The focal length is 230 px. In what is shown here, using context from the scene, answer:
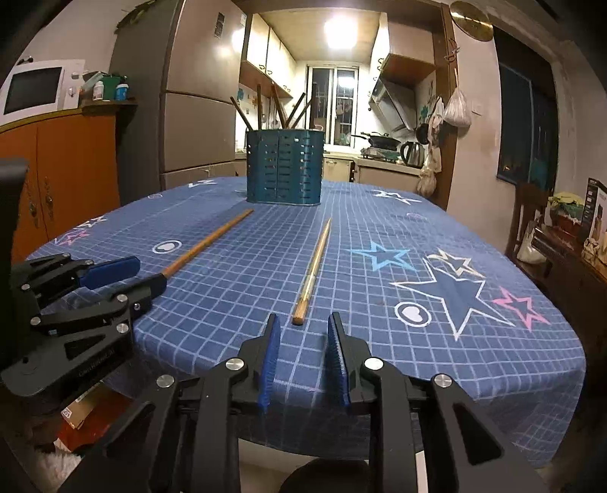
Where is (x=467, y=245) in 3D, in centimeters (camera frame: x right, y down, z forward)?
(24.9, -2.0, 28.9)

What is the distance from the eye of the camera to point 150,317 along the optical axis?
5.20 inches

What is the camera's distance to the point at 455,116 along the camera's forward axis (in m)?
0.944

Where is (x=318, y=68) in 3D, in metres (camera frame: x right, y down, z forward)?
(0.247, -2.938, 2.732)

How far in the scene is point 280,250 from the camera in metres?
0.244

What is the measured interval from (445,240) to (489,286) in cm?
12.9

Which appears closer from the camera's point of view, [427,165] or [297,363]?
[297,363]

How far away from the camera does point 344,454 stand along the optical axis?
0.101 metres

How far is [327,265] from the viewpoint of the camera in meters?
0.216

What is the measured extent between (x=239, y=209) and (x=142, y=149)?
0.817 m

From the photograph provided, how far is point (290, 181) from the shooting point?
0.410 meters

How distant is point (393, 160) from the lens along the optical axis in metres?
1.926

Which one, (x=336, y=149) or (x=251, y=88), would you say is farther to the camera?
(x=336, y=149)

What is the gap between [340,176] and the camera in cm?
292.0

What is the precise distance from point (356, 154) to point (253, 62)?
2.037 meters

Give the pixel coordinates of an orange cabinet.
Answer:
(57,170)

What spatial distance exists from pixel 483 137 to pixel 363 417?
5.449 feet

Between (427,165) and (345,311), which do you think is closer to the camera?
(345,311)
